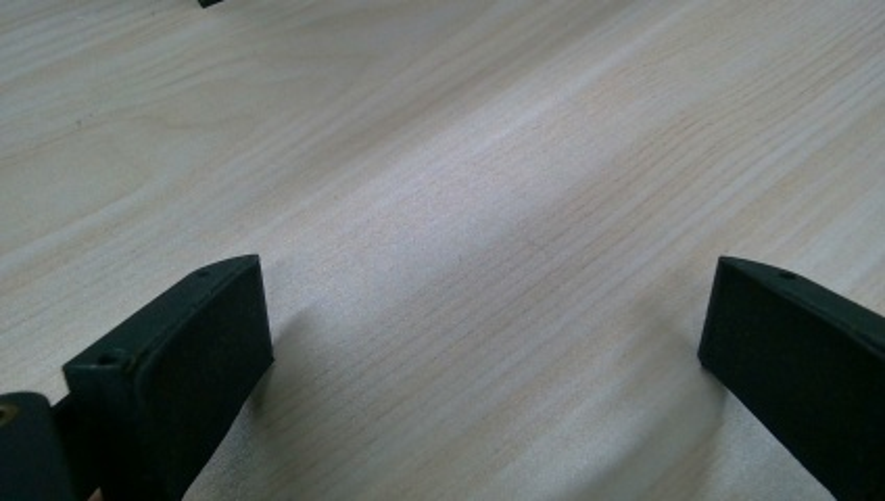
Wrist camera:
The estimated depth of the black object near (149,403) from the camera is 6 centimetres.
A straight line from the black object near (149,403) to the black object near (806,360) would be 10 centimetres long.
